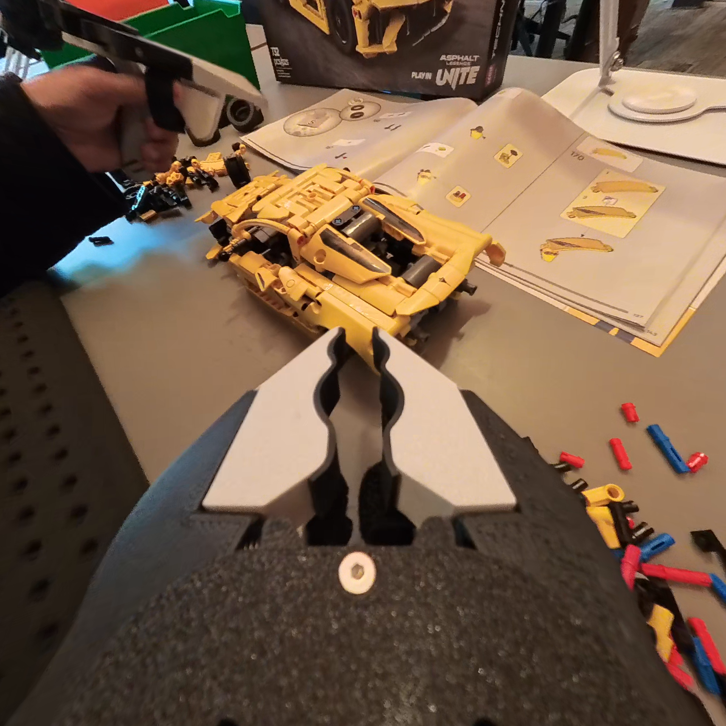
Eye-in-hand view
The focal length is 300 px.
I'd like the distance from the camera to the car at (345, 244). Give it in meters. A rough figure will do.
Estimated at 0.18 m.
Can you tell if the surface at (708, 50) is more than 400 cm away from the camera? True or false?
false
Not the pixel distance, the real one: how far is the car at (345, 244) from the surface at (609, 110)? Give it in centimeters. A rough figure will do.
approx 37 cm
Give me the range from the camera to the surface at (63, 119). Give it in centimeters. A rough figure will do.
Around 26 cm.
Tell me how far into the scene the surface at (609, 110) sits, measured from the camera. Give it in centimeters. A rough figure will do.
Maybe 33 cm.
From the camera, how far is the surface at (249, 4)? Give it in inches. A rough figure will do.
Around 35 in.
